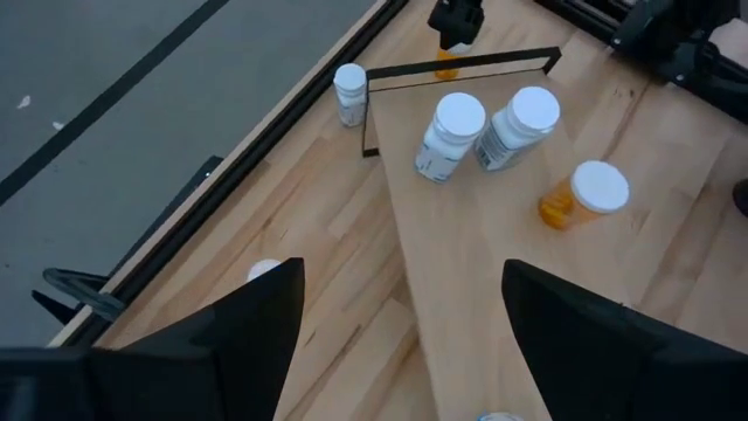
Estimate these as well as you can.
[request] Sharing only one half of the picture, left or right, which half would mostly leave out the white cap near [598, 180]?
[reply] Left.
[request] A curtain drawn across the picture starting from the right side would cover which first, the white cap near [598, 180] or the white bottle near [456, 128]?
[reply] The white cap.
